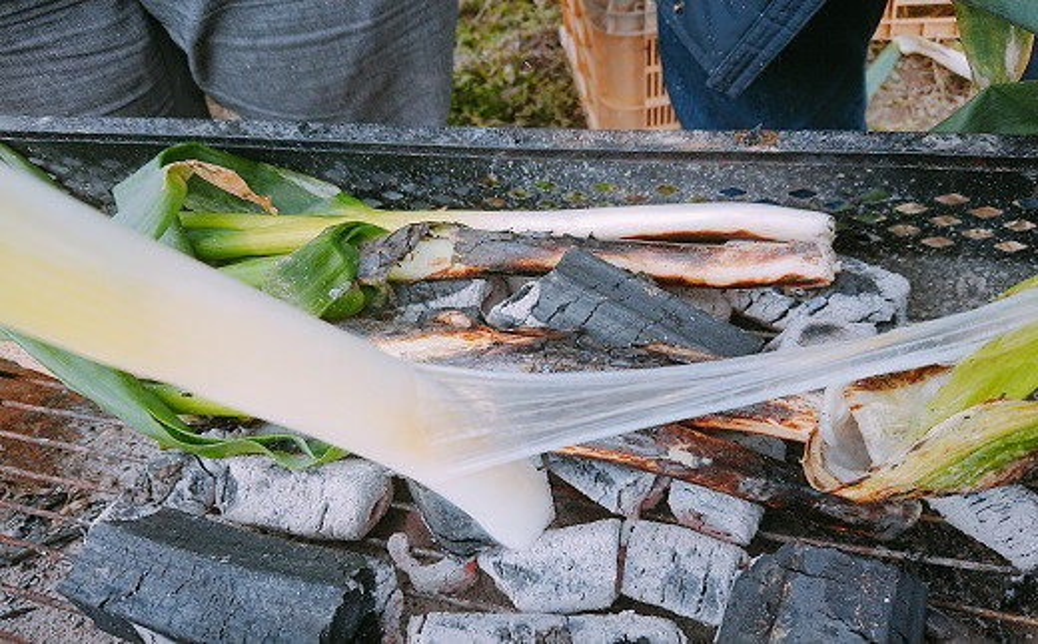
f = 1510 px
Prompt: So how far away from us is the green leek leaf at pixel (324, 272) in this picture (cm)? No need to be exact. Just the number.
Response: 93

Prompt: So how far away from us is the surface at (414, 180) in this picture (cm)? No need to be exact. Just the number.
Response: 101

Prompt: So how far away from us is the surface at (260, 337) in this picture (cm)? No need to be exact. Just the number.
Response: 73

